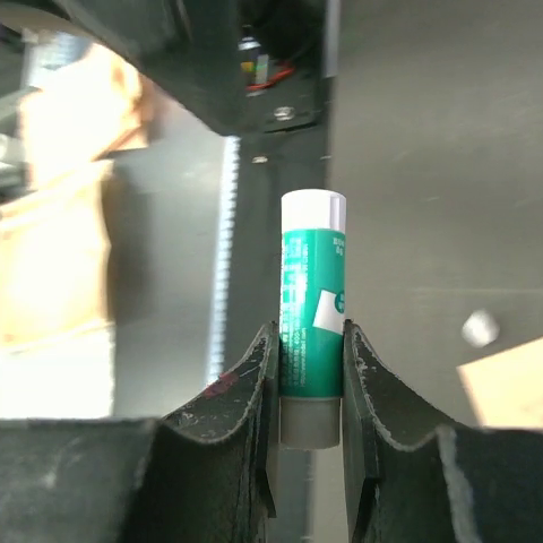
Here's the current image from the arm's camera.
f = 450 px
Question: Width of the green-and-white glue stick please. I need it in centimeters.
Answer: approximately 1.8 cm

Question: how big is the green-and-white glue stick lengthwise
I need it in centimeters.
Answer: approximately 7.2 cm

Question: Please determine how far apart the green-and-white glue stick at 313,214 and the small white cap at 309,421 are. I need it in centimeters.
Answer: approximately 5.7 cm

